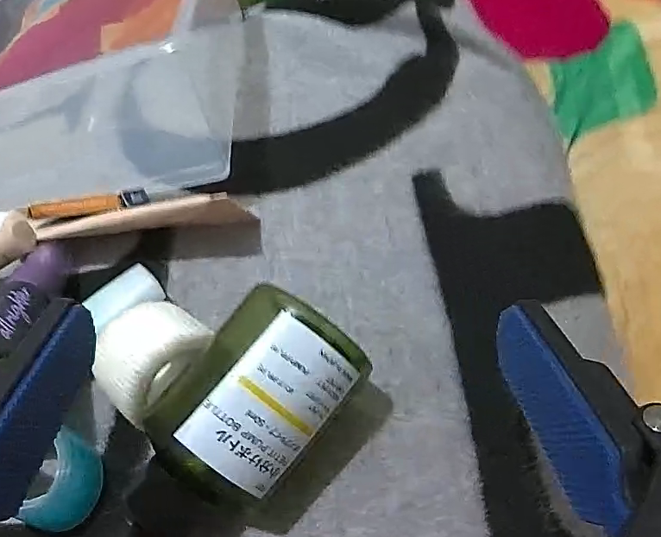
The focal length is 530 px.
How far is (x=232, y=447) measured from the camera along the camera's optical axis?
122 mm

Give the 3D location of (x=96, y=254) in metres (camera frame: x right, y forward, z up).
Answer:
(-0.101, 0.216, 0.003)

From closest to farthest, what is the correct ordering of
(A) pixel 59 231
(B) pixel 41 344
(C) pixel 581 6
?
1. (B) pixel 41 344
2. (A) pixel 59 231
3. (C) pixel 581 6

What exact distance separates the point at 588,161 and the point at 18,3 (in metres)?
0.434

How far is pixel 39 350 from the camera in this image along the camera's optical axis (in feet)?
0.279

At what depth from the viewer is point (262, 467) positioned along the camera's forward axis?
12.5 cm

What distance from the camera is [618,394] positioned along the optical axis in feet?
0.259

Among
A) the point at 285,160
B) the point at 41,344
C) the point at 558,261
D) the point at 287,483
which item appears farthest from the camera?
the point at 285,160

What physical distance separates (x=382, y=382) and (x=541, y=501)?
0.062 meters

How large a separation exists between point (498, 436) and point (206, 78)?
17.0cm

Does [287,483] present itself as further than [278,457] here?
Yes

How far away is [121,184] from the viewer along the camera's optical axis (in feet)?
0.741

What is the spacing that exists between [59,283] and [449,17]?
8.88 inches

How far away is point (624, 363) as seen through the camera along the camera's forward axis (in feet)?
0.497

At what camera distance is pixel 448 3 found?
0.281 metres

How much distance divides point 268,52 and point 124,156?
0.365 ft

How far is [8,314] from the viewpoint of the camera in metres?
0.146

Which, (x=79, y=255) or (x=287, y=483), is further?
(x=79, y=255)

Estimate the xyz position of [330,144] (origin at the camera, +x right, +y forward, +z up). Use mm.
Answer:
(0, 229, 54)

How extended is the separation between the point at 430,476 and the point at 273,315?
0.065 meters

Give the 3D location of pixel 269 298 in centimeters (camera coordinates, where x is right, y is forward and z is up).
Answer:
(-1.6, 14.2, -0.8)

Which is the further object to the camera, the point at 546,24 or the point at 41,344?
the point at 546,24

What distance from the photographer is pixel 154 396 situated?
141 mm
